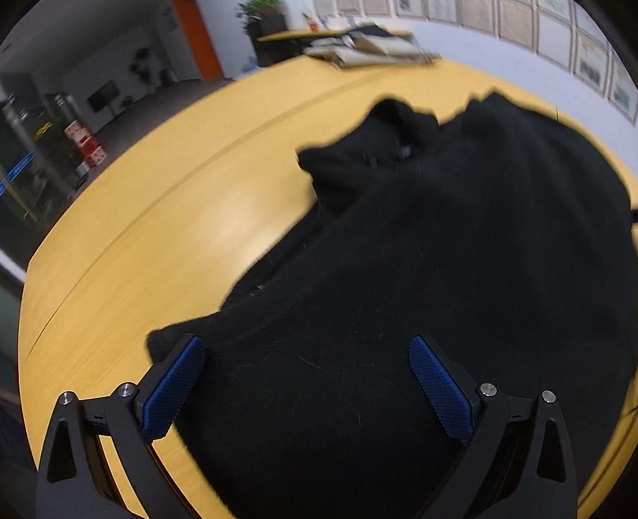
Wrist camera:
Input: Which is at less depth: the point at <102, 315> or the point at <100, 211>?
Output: Going with the point at <102, 315>.
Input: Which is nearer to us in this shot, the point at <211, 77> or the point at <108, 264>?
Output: The point at <108, 264> is closer.
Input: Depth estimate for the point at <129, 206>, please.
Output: The camera is 32.7 centimeters from the point at <129, 206>.
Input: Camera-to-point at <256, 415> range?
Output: I'd estimate 11.3 centimeters.
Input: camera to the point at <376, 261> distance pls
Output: 16.0 centimeters.
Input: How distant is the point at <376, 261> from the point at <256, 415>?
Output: Straight line: 11.7 centimeters.
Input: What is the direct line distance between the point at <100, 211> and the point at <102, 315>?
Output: Close to 27.4 centimeters.
